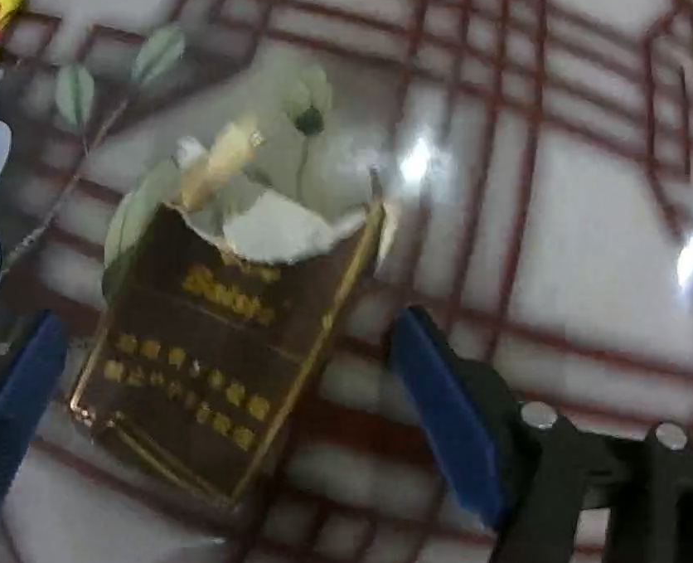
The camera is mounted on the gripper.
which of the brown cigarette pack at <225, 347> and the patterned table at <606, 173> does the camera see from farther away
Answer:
the patterned table
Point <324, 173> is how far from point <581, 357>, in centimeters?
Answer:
around 9.2 cm
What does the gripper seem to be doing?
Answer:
It seems to be moving in to pick something up from the patterned surface.
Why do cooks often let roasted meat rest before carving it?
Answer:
Resting helps the meat keep more of its juices when it is cut.
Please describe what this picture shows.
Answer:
A gripper with blue fingertips is around an opened brown and gold pack on a shiny surface patterned with dark red lines and green leaves.
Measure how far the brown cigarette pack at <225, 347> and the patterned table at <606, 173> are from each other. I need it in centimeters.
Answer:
around 12.4 cm
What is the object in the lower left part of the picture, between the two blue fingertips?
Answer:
It is a dark brown pack with gold edges and gold lettering, open at the top.
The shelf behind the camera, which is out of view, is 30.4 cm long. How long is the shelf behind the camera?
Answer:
The shelf behind the camera is 30.4 cm long.
